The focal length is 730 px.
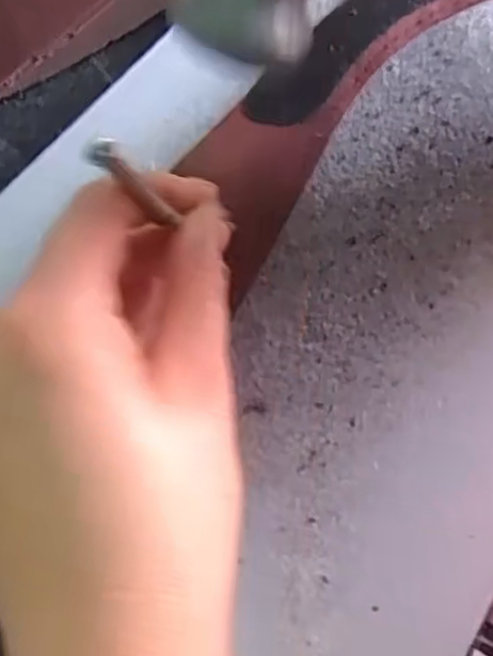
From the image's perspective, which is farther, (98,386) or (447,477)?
(447,477)

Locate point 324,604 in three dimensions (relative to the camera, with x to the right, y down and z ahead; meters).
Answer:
(0.021, 0.076, 0.233)

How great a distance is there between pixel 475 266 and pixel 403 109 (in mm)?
67

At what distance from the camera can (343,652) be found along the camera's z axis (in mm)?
231

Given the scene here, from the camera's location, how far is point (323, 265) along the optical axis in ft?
0.862

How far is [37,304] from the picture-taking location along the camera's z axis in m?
0.162

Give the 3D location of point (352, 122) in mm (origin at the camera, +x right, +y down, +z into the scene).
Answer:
(41, -79, 281)

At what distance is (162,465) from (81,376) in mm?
26

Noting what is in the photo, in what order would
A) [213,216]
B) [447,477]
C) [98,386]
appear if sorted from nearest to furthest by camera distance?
[98,386] < [213,216] < [447,477]

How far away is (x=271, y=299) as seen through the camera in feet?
0.838

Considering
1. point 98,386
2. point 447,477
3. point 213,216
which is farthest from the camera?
point 447,477

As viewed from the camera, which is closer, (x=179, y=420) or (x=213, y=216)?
(x=179, y=420)

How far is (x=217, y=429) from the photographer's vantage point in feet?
0.596

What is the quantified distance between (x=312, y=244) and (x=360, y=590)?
0.107 metres

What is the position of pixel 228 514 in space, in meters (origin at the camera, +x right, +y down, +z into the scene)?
(-0.005, 0.041, 0.177)

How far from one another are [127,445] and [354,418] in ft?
0.345

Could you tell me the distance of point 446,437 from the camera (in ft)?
0.836

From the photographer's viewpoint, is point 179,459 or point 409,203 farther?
point 409,203

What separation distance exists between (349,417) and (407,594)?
51mm

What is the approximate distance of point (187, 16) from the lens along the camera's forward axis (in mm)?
134

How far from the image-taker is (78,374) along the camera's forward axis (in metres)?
0.161

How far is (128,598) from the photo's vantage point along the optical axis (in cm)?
15.9

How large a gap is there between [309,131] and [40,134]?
4.32 inches
